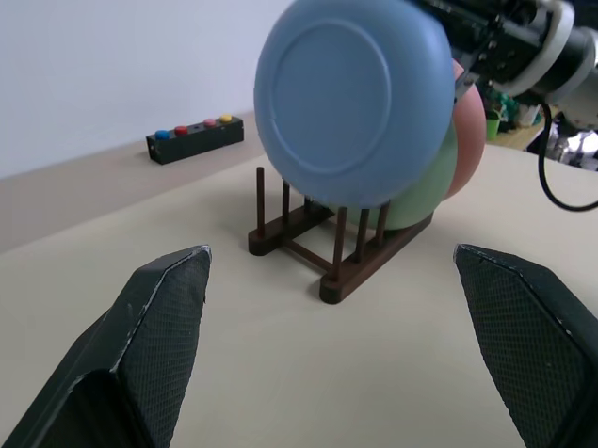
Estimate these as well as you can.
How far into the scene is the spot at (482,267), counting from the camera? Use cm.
8.8 cm.
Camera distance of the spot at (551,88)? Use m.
0.279 m.
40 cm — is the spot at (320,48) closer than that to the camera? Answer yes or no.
Yes.
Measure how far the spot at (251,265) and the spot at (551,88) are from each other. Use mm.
302 mm.
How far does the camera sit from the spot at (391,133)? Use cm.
26.1 cm.
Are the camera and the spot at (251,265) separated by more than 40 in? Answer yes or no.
No.
